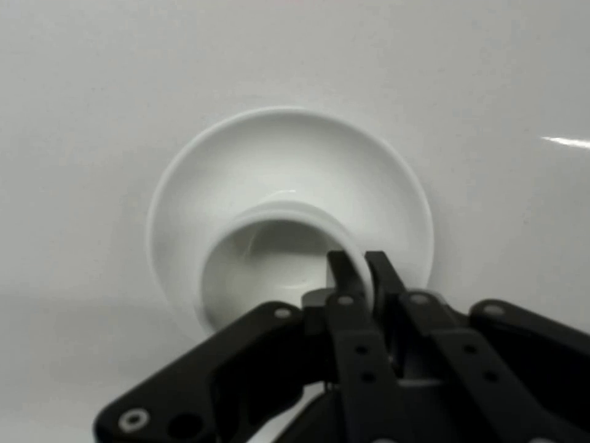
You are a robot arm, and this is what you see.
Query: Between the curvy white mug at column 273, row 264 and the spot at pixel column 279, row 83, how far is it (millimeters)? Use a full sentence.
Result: The real-world distance between the spot at pixel column 279, row 83 and the curvy white mug at column 273, row 264 is approximately 78 mm.
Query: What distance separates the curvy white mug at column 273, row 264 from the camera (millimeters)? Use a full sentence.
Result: In this image, the depth of the curvy white mug at column 273, row 264 is roughly 203 mm.
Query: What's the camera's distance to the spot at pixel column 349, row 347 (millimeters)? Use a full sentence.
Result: From the viewpoint of this photo, the spot at pixel column 349, row 347 is 100 mm away.
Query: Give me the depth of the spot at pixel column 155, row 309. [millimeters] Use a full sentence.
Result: From the viewpoint of this photo, the spot at pixel column 155, row 309 is 215 mm away.
